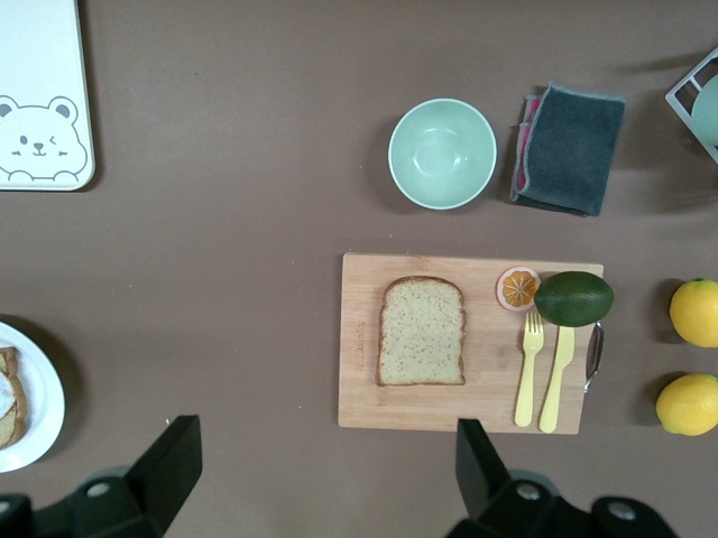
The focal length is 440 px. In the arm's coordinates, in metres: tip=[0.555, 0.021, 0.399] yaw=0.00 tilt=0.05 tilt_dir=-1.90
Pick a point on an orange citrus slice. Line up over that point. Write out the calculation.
Orange citrus slice: at (517, 286)
Spot straight below the gripper: (355, 266)
Gap right in the image ~ 0.204 m
Gap up in the image ~ -0.026 m
Image right, in the arm's axes = (cos(yaw), sin(yaw)) = (cos(0.00), sin(0.00)) = (1.000, 0.000)
Image up, in the arm's axes = (-sin(yaw), cos(yaw)) = (0.000, 1.000)
Move = gap right * image right + gap up * image up = 0.204 * (1.000, 0.000) + (-0.026) * (0.000, 1.000) = (0.204, -0.026) m
Goal = tip + move = (0.555, 0.021) + (0.204, -0.026) = (0.759, -0.005) m
Length of the move = sqrt(0.204**2 + (-0.026)**2) = 0.206 m
Lined up already (within 0.02 m)? 0.206 >= 0.02, so no
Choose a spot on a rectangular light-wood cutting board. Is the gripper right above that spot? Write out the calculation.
Rectangular light-wood cutting board: at (495, 330)
Spot straight below the gripper: (355, 266)
Gap right in the image ~ 0.180 m
Gap up in the image ~ -0.085 m
Image right, in the arm's axes = (cos(yaw), sin(yaw)) = (cos(0.00), sin(0.00)) = (1.000, 0.000)
Image up, in the arm's axes = (-sin(yaw), cos(yaw)) = (0.000, 1.000)
Move = gap right * image right + gap up * image up = 0.180 * (1.000, 0.000) + (-0.085) * (0.000, 1.000) = (0.180, -0.085) m
Goal = tip + move = (0.555, 0.021) + (0.180, -0.085) = (0.735, -0.064) m
Length of the move = sqrt(0.180**2 + (-0.085)**2) = 0.199 m
Lined up (within 0.02 m)? 0.199 >= 0.02, so no
